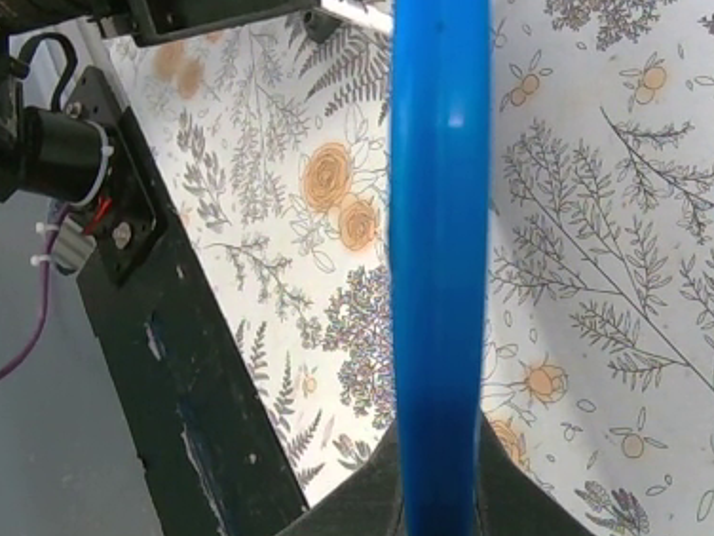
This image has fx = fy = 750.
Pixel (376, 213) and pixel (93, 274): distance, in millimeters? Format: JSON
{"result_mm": 299}
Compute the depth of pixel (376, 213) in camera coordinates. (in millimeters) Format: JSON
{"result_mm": 397}
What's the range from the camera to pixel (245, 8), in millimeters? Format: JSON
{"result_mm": 353}
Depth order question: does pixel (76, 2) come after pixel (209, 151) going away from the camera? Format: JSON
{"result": false}
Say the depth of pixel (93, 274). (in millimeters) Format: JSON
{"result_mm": 605}
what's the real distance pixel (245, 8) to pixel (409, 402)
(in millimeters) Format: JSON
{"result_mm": 318}
